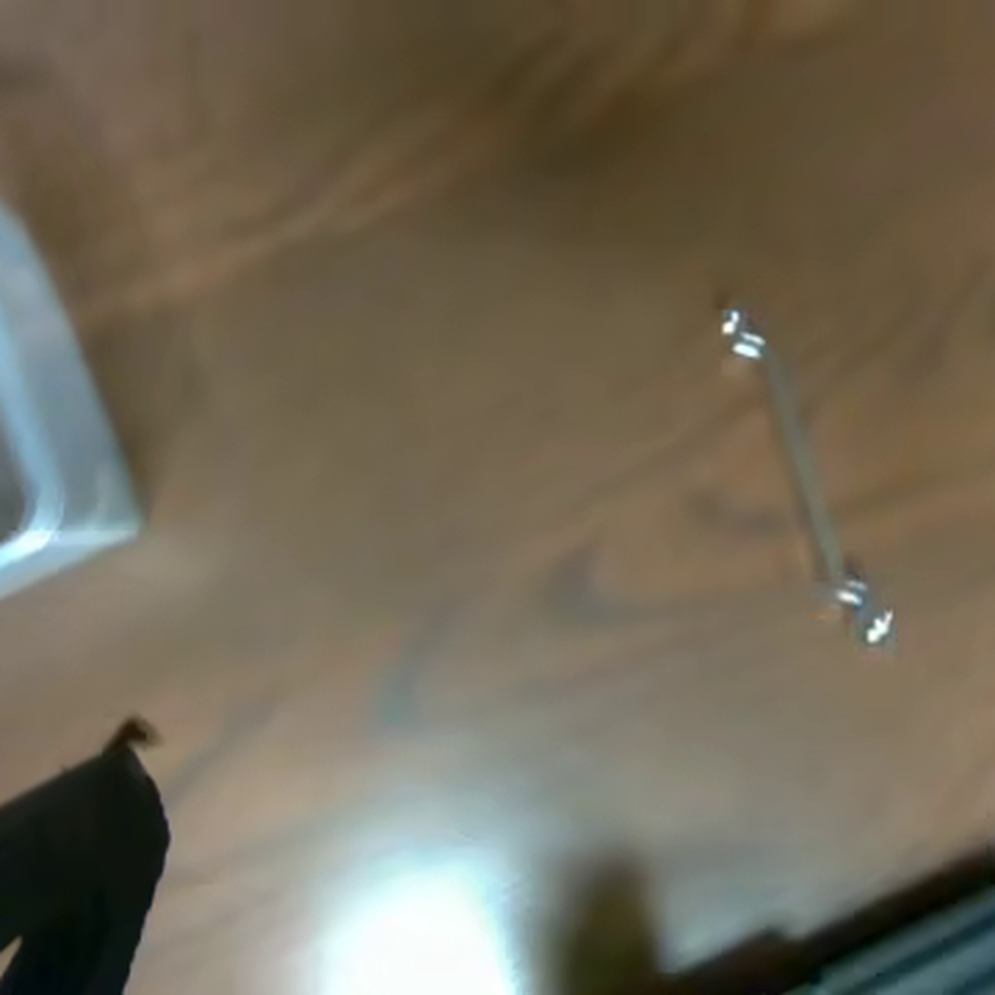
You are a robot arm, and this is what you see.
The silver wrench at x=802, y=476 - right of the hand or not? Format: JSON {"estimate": true}
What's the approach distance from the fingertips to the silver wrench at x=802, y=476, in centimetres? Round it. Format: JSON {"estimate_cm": 30}
